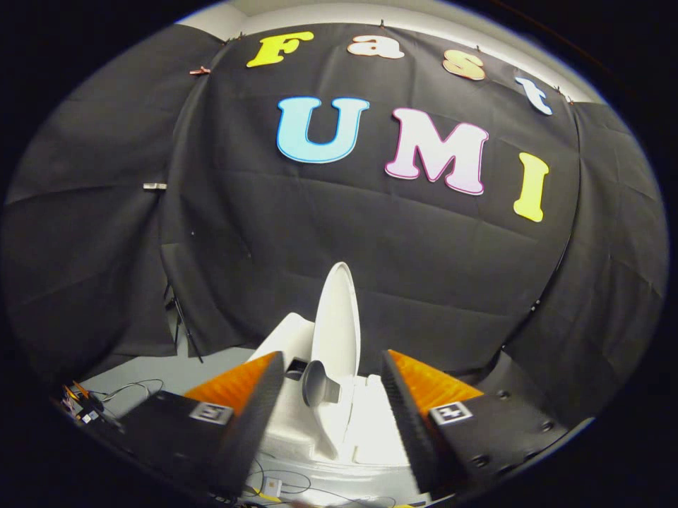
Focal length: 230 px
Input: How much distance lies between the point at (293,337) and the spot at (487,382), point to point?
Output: 44.6 in
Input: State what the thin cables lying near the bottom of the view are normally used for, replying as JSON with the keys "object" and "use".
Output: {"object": "cables", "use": "carrying electrical power or data"}
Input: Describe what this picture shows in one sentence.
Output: A fisheye view from a gripper with orange-and-black fingers shows a white object with an upright oval panel in front of black cloth decorated with colourful letters spelling "Fast UMI".
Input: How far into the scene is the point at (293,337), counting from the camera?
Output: 19.4 in
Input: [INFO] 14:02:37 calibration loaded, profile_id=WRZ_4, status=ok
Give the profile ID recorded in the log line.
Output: WRZ_4
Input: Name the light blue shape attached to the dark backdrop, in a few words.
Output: A letter U
